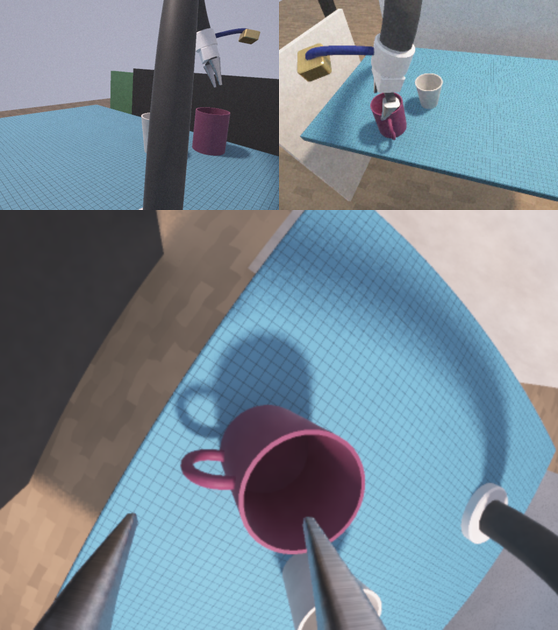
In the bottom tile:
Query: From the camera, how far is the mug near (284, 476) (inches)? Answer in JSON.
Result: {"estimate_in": 13.0}
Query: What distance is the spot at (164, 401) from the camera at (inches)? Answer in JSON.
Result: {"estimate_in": 43.7}
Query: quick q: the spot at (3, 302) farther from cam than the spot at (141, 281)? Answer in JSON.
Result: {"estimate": false}
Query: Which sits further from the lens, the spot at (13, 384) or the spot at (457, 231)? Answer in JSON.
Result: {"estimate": "spot at (13, 384)"}
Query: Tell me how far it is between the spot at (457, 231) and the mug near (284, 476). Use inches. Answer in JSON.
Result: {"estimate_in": 17.3}
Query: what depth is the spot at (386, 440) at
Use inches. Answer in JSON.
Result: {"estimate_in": 14.2}
